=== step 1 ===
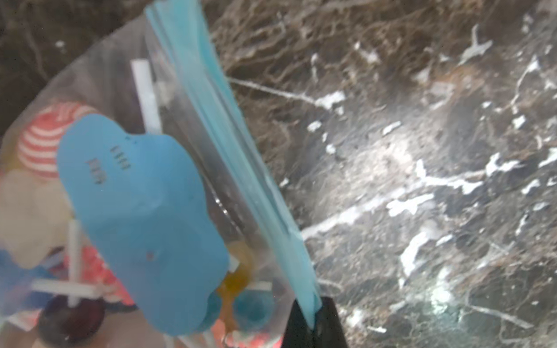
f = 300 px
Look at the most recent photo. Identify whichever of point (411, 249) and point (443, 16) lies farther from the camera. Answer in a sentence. Between point (443, 16) and point (411, 249), the one that lies farther from the camera is point (411, 249).
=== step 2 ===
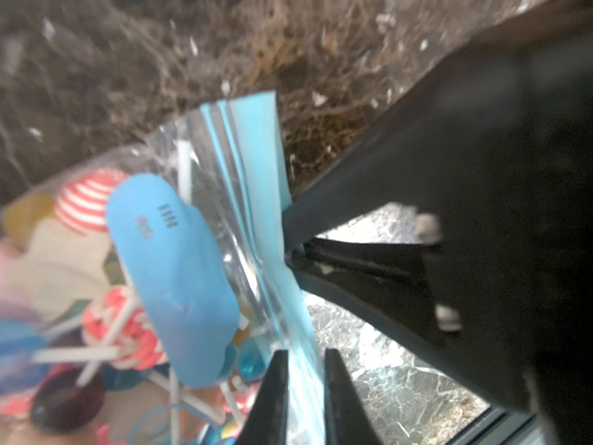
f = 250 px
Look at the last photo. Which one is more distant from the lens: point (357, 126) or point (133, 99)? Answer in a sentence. Of point (357, 126) and point (133, 99), the more distant from the viewpoint is point (357, 126).
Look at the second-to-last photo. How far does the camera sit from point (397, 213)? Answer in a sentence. By my estimate, point (397, 213) is 12.1 centimeters from the camera.
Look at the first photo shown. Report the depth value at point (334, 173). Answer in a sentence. Relative to the camera, point (334, 173) sits at a depth of 11.3 centimeters.
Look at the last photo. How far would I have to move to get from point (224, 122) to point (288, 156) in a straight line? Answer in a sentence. The segment joining point (224, 122) and point (288, 156) has a length of 2.5 centimeters.
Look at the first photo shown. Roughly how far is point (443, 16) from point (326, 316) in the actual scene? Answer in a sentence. The 3D distance between point (443, 16) and point (326, 316) comes to 10.0 centimeters.
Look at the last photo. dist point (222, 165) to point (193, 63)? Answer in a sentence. The 3D distance between point (222, 165) and point (193, 63) comes to 3.1 centimeters.
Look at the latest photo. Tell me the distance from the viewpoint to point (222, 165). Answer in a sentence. From where the picture was taken, point (222, 165) is about 8.6 centimeters away.
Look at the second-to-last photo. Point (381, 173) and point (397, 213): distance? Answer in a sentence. Measured in 3D, the distance from point (381, 173) to point (397, 213) is 1.9 centimeters.
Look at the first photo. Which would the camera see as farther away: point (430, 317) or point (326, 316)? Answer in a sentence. Comparing how far point (430, 317) and point (326, 316) are from the camera, the farther is point (430, 317).
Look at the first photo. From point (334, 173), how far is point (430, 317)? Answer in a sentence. The vector from point (334, 173) to point (430, 317) has a length of 8.7 centimeters.
